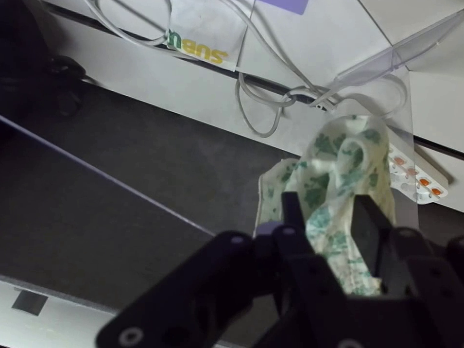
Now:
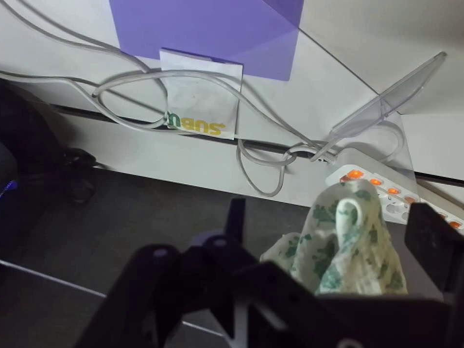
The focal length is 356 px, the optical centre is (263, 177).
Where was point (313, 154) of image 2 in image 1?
[313, 100]
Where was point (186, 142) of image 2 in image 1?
[184, 67]
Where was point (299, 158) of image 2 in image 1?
[297, 102]
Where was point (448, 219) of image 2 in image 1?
[429, 187]
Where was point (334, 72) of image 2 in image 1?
[351, 12]
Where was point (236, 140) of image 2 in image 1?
[237, 73]
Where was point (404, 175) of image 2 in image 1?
[399, 135]
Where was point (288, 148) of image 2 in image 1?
[289, 90]
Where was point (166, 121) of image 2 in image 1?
[166, 40]
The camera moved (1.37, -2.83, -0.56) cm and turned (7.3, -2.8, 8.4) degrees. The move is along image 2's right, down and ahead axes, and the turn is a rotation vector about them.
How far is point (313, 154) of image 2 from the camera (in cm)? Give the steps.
In image 1: (313, 100)
Lens distortion: small
Without the rotation = (313, 100) rotated by (-7.3, 2.8, -8.4) degrees = (321, 138)
Parallax in y = 138 − 154 = -16 px
Pixels from centre = 138 − 177 = -39 px
Depth = (focal length × move down − pixels from centre × move ahead) / parallax = (356 × (-2.83) − (-39) × (-0.56)) / (-16) = (-1007.48 − 21.84) / (-16) = -1029.32 / (-16) = 64.3 cm
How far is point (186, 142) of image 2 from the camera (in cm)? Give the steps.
In image 1: (184, 67)
Lens distortion: small
Without the rotation = (184, 67) rotated by (-7.3, 2.8, -8.4) degrees = (193, 127)
Parallax in y = 127 − 142 = -15 px
Pixels from centre = 127 − 177 = -50 px
Depth = (focal length × move down − pixels from centre × move ahead) / parallax = (356 × (-2.83) − (-50) × (-0.56)) / (-15) = (-1007.48 − 28) / (-15) = -1035.48 / (-15) = 69.0 cm
